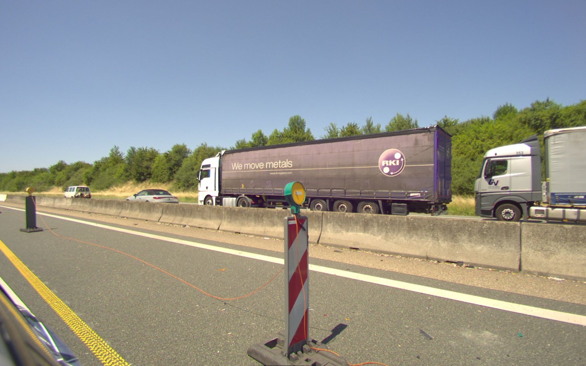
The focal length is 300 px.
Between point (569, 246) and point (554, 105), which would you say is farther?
point (554, 105)

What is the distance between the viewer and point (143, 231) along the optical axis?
10.00 meters

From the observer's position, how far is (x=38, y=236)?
9.43 metres

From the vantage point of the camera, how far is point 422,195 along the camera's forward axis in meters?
12.3

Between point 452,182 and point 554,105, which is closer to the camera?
point 452,182

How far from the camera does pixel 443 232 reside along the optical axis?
19.3ft

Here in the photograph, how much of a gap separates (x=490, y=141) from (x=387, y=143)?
12.4 ft

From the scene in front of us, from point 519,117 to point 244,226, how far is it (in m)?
27.6

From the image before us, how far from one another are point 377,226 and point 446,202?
23.3ft

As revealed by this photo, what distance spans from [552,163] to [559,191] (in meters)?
2.15

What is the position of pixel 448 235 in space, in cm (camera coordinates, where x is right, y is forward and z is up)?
(305, 581, -99)

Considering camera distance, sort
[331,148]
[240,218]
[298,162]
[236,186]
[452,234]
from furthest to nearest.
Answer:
[236,186] → [298,162] → [331,148] → [240,218] → [452,234]

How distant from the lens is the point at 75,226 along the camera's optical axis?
38.8 feet

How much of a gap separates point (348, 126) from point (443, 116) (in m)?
12.3

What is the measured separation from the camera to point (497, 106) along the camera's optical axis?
35.5m

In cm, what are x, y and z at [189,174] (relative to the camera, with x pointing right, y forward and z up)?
(-1641, 5021, 124)

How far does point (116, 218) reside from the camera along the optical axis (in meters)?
15.0

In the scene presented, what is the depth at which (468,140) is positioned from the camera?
11331mm

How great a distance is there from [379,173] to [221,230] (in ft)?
24.6

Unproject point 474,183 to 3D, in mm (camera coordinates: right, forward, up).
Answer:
(6832, 11167, -58)

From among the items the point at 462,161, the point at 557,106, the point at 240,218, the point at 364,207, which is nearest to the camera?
the point at 240,218

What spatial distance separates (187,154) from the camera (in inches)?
2384

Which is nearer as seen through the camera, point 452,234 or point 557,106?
point 452,234
